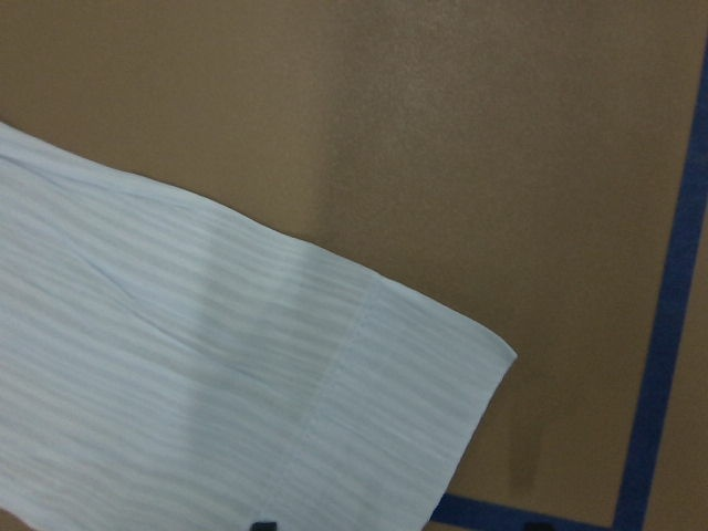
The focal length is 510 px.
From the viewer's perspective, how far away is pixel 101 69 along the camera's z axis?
17.5 centimetres

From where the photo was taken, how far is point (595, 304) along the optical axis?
17.0 centimetres

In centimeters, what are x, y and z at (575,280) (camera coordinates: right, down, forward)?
(7.4, 0.6, 17.1)

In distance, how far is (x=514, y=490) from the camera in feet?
0.55

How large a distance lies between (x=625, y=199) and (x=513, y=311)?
0.05 metres

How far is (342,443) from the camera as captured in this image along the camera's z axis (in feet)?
0.56

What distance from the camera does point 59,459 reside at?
170 millimetres

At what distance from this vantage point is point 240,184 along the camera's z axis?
0.17m

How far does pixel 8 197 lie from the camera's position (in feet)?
0.57

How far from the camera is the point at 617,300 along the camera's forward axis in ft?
0.56

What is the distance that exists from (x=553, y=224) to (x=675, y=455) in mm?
86

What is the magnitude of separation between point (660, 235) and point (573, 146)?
0.04 m

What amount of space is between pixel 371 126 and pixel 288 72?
3.4 cm

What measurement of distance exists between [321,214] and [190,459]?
0.09 m

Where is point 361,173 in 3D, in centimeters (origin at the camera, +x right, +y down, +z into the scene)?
(0.2, -3.1, 17.3)

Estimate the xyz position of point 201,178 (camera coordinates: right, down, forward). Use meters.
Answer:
(-0.052, -0.029, 0.173)

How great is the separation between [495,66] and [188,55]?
10.5cm

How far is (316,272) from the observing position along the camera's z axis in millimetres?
172
